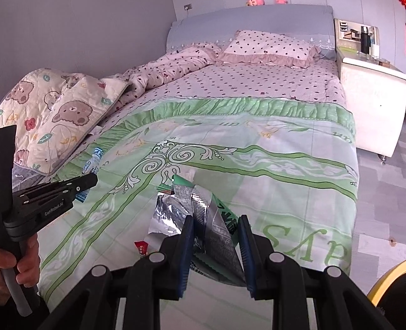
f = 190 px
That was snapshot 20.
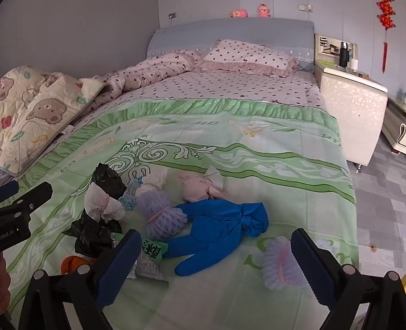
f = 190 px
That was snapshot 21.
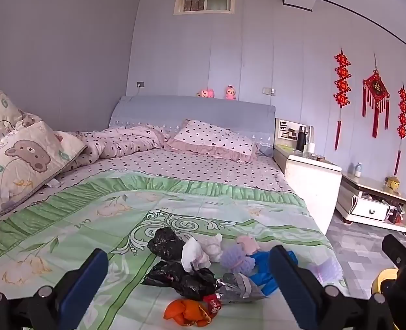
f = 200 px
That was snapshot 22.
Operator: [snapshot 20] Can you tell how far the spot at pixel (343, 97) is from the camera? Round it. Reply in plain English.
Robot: Around 68 cm.
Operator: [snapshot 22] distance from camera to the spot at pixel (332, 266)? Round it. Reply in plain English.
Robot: I'd say 29 cm.
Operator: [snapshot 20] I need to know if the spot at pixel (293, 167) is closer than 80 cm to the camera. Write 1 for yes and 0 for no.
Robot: 1
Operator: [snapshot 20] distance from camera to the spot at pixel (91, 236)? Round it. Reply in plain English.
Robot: Depth: 36 cm.
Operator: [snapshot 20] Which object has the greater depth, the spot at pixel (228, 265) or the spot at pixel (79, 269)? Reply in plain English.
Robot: The spot at pixel (79, 269), it's more distant.
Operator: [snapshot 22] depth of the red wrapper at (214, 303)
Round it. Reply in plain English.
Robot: Maybe 24 cm.
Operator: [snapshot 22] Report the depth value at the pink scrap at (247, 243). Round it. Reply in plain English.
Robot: About 40 cm.
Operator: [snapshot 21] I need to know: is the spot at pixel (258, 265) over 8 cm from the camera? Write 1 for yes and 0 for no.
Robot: 1
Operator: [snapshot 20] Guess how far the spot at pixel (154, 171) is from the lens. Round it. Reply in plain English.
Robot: Estimated at 50 cm.
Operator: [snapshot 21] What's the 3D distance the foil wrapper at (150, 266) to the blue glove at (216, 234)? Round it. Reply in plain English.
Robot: Just about 9 cm.
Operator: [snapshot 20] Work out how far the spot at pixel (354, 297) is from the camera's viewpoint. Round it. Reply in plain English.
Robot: Roughly 4 cm.
